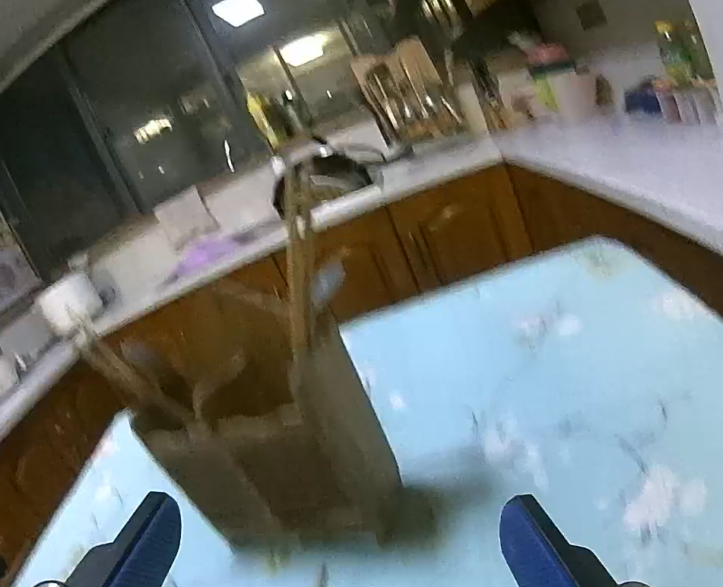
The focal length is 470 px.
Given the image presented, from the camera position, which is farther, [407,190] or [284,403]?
[407,190]

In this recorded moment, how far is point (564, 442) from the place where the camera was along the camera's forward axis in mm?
274

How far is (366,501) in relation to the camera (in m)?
0.249

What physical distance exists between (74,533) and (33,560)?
7.3cm

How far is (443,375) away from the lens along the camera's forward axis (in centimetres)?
40.1

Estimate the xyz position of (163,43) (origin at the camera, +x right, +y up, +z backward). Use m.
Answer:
(-0.789, 1.081, -1.626)

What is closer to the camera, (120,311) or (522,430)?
(522,430)

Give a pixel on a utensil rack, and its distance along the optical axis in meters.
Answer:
(404, 93), 1.392 meters

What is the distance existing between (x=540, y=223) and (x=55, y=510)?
1407 millimetres

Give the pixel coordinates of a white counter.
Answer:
[708,191]

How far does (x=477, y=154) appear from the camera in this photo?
3.924 ft

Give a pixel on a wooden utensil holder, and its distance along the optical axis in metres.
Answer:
(282,458), 0.243 metres

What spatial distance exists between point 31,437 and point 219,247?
825mm

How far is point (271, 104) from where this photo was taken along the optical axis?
1.668 metres

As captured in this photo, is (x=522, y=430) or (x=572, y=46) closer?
(x=522, y=430)

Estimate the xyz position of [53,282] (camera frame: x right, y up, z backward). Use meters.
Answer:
(-1.471, 0.108, -1.898)

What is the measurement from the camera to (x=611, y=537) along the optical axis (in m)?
0.195

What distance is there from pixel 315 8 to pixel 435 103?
698mm

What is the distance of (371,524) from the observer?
252 mm

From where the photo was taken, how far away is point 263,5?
159.1 cm
